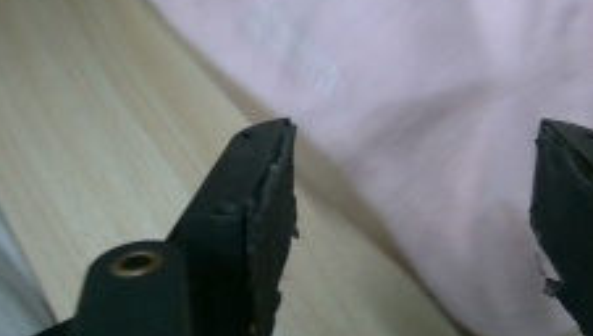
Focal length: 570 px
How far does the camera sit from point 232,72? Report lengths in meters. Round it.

0.16 m from the camera.

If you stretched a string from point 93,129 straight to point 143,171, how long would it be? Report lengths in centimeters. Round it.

It comes to 2 cm.

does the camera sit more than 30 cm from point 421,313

nope

